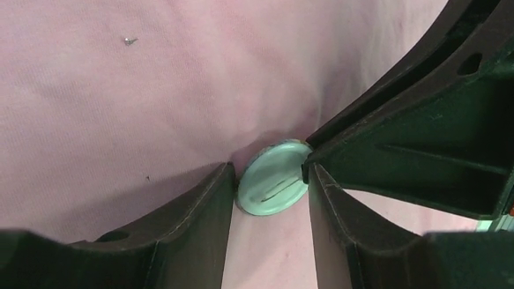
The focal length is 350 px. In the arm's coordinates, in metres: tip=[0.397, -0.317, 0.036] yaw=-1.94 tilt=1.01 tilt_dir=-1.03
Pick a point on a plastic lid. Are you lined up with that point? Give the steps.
Plastic lid: at (271, 185)
Going straight down, the gripper lands at: (263, 169)
Gap right in the picture ≈ 0.005 m
Gap up in the picture ≈ -0.009 m
Picture right, in the arm's axes = (cos(yaw), sin(yaw)) = (cos(-1.94), sin(-1.94)) = (-0.361, -0.933)
Picture up, in the arm's axes = (-sin(yaw), cos(yaw)) = (0.933, -0.361)
Move = gap right · picture right + gap up · picture up = 0.005 · (-0.361, -0.933) + (-0.009) · (0.933, -0.361) = (-0.010, -0.001) m
Goal = tip + move = (0.397, -0.317) + (-0.010, -0.001) = (0.387, -0.318) m
Length of the move = √((-0.010)² + (-0.001)²) = 0.010 m
Lined up (within 0.02 m)? 0.010 < 0.02, so yes
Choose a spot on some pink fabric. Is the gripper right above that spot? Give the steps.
Pink fabric: at (267, 17)
Going straight down, the gripper lands at: (263, 169)
Gap right in the picture ≈ 0.009 m
Gap up in the picture ≈ 0.067 m
Picture right, in the arm's axes = (cos(yaw), sin(yaw)) = (cos(-1.94), sin(-1.94)) = (-0.361, -0.933)
Picture up, in the arm's axes = (-sin(yaw), cos(yaw)) = (0.933, -0.361)
Move = gap right · picture right + gap up · picture up = 0.009 · (-0.361, -0.933) + 0.067 · (0.933, -0.361) = (0.059, -0.033) m
Goal = tip + move = (0.397, -0.317) + (0.059, -0.033) = (0.456, -0.350) m
Length of the move = √(0.059² + (-0.033)²) = 0.068 m
Lined up (within 0.02 m)? 0.068 ≥ 0.02, so no
